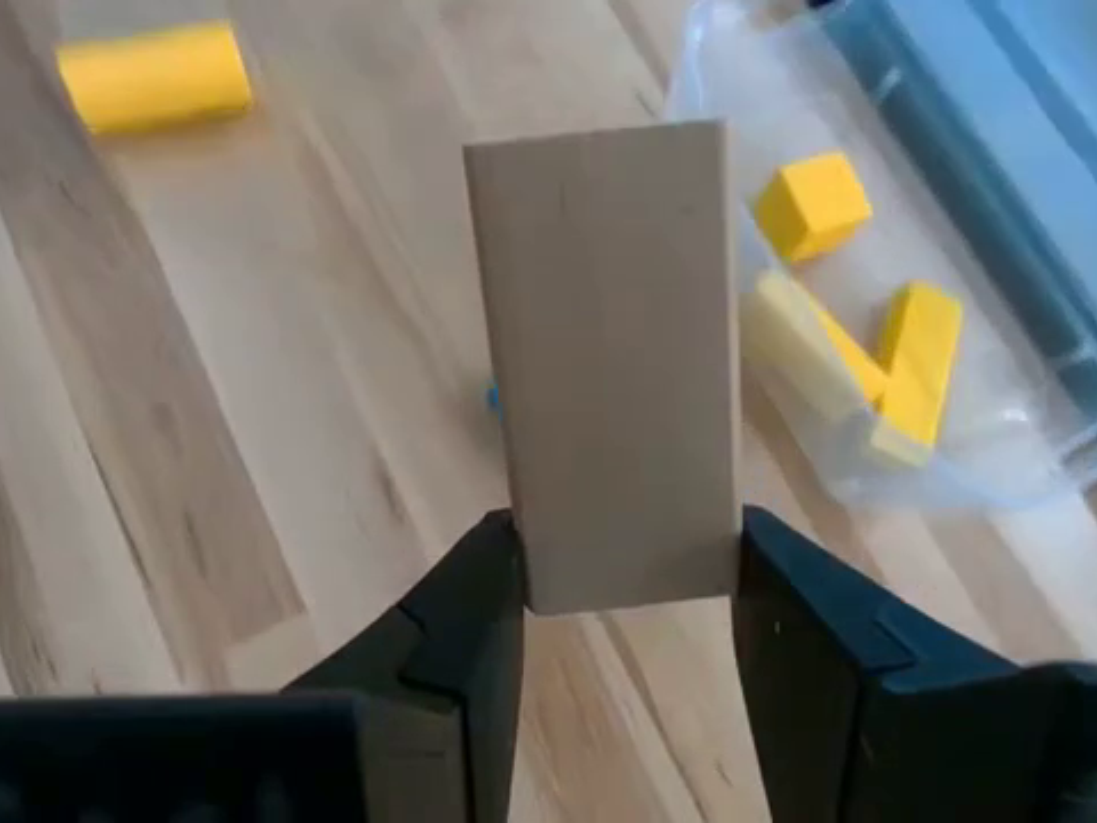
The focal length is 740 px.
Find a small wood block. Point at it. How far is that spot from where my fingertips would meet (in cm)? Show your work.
Where the fingertips would meet: pixel (621, 539), depth ≈ 10.9 cm
Small wood block: pixel (604, 236), depth ≈ 8.4 cm
Forward = object depth - fingertip depth = 8.4 - 10.9 = -2.5 cm
Right of the fingertips ≈ -0.4 cm
Down from the fingertips ≈ -3.8 cm
Total distance = √(forward² + right² + down²) = √((-2.5)² + (-0.4)² + (-3.8)²) = 4.6 cm
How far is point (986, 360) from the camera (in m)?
0.32
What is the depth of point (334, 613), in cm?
25.0
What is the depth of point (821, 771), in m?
0.07
